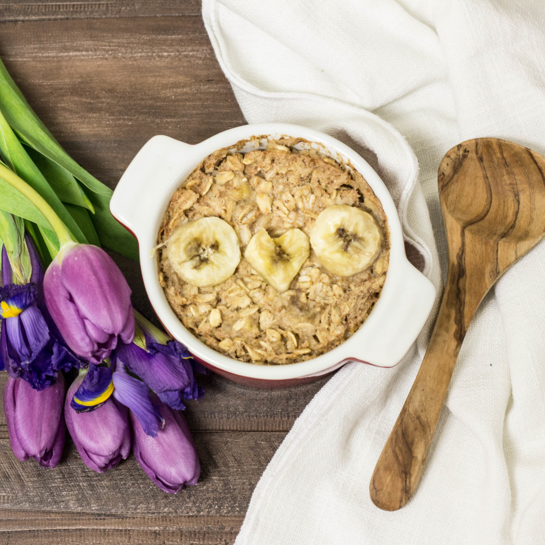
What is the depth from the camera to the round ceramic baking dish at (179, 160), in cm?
68.7
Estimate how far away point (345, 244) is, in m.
0.688
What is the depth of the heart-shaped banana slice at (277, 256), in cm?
69.0
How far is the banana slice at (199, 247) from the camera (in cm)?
69.0
